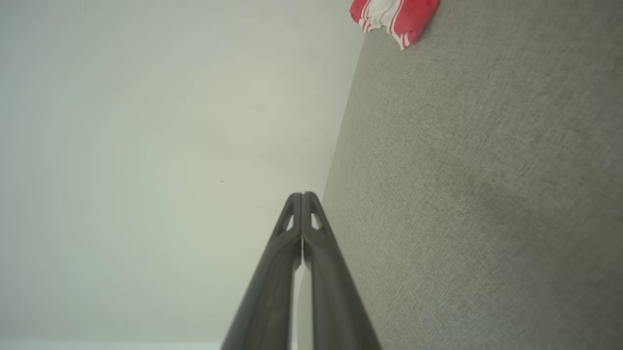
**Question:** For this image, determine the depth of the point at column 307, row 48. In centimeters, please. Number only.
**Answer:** 50.3

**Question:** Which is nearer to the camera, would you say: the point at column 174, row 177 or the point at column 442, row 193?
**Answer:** point at column 442, row 193

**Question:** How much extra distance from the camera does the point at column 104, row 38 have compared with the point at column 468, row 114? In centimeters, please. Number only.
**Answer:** 25.9

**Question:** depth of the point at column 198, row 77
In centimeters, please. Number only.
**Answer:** 48.4

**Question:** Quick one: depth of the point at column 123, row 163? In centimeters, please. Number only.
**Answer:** 52.4

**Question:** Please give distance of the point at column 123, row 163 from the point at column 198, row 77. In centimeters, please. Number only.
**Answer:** 25.8

